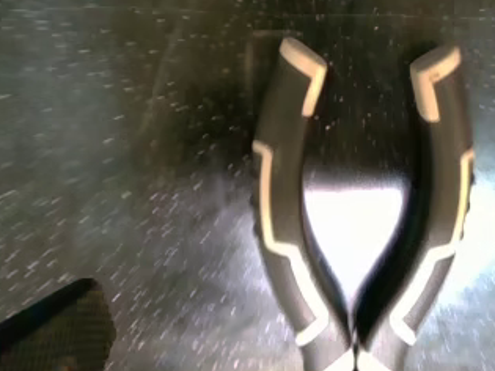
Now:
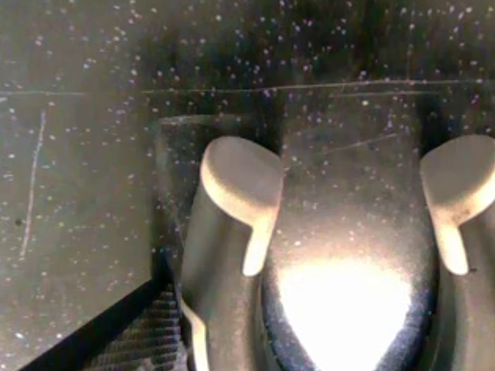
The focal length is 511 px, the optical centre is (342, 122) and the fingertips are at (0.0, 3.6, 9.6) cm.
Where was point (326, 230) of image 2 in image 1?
[346, 118]
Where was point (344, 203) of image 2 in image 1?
[360, 96]
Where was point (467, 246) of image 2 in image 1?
[437, 99]
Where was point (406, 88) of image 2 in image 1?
[401, 20]
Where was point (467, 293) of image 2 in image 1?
[438, 134]
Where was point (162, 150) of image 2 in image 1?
[249, 53]
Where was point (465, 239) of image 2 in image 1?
[436, 94]
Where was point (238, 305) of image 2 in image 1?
[297, 136]
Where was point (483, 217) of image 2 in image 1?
[444, 83]
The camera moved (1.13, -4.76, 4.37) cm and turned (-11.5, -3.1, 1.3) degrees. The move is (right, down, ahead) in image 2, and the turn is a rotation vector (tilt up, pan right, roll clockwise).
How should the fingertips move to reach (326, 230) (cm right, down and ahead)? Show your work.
Match in image 1: (346, 118)
Lens distortion: small
With the camera's turn undone = (346, 118) rotated by (11.5, 3.1, -1.3) degrees = (373, 13)
Shift in y = 13 - 230 = -217 px
Pixels from centre = 13 - 122 = -109 px
Depth = (focal length · move down - pixels from centre · move ahead) / shift = (511 · (-4.76) - (-109) · 4.37) / (-217) = (-2432.36 - (-476.33)) / (-217) = -1956.03 / (-217) = 9.0 cm
Right of the camera = (x - centre x) · depth / focal length = (326 - 342) · 9.0 / 511 = -0.3 cm
Down from the camera = (y - centre y) · depth / focal length = (230 - 122) · 9.0 / 511 = 1.9 cm
From the fingertips = (right, down, depth) - fingertips = (-0.3, 1.9, 9.0) - (0.0, 3.6, 9.6) = (-0.3, -1.7, -0.6) cm
Would the fingertips close on that exact spot? maybe
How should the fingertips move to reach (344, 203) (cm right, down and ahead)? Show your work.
Match in image 1: (360, 96)
Lens distortion: small
With the camera's turn undone = (360, 96) rotated by (11.5, 3.1, -1.3) degrees = (387, -10)
Shift in y = -10 - 203 = -213 px
Pixels from centre = -10 - 122 = -132 px
Depth = (focal length · move down - pixels from centre · move ahead) / shift = (511 · (-4.76) - (-132) · 4.37) / (-213) = (-2432.36 - (-576.84)) / (-213) = -1855.52 / (-213) = 8.7 cm
Right of the camera = (x - centre x) · depth / focal length = (344 - 342) · 8.7 / 511 = 0.0 cm
Down from the camera = (y - centre y) · depth / focal length = (203 - 122) · 8.7 / 511 = 1.4 cm
From the fingertips = (right, down, depth) - fingertips = (0.0, 1.4, 8.7) - (0.0, 3.6, 9.6) = (0.0, -2.2, -0.9) cm
Would the fingertips close on that exact spot? no
